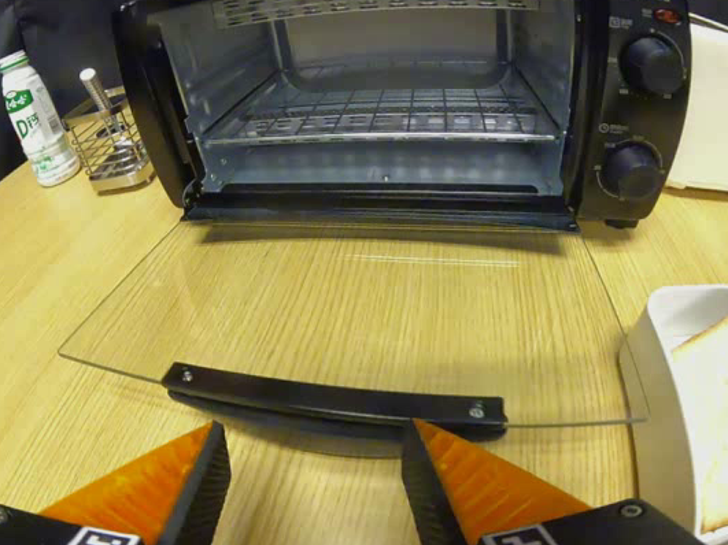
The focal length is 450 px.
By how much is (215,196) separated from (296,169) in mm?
62

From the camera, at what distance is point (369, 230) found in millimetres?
297

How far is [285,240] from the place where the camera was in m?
0.297

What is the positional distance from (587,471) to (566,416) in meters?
0.035

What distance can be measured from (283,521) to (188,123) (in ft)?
0.875

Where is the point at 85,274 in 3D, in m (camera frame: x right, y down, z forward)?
(-0.208, 0.004, 0.292)

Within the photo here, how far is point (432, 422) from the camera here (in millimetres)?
161

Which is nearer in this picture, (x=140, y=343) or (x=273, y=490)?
(x=273, y=490)

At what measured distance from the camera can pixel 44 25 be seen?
62.1cm

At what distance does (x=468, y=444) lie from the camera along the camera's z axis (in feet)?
0.430

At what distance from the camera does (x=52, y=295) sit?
0.280 meters

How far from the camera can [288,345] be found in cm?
24.0

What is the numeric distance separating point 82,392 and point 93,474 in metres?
0.062

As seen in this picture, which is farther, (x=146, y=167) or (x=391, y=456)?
(x=146, y=167)

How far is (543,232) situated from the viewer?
0.256 metres

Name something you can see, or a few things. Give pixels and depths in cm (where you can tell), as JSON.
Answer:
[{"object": "oven", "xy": [402, 88]}, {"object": "handle", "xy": [335, 400], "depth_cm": 17.2}, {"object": "wire holder", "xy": [108, 143]}, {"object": "small bottle", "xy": [36, 118], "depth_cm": 35.3}, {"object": "white dish", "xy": [669, 334]}]

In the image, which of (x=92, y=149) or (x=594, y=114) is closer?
(x=594, y=114)

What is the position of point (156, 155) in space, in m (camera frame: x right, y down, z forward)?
(-0.140, -0.091, 0.273)
